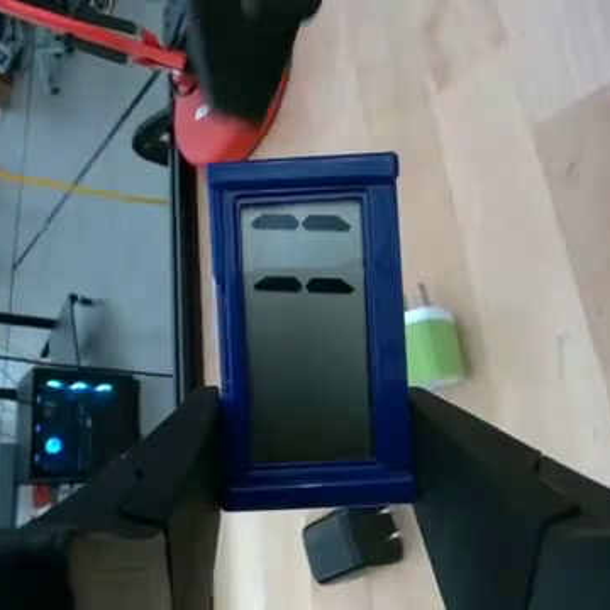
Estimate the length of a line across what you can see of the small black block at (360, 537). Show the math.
Real size ≈ 4.9 cm
Endpoints: (307, 555), (396, 526)
Apparent size = sqrt((396 - 307)^2 + (555 - 526)^2) = 94 px
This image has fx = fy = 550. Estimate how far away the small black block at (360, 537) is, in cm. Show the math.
Distance from the camera = focal length * real size / apparent size = 550 * 4.9 / 94 = 28.7 cm
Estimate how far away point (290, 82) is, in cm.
41.8
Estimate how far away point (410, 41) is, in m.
0.32
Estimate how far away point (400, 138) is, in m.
0.32
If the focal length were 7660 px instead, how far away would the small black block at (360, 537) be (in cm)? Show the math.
Distance from the camera = focal length * real size / apparent size = 7660 * 4.9 / 94 = 399.3 cm
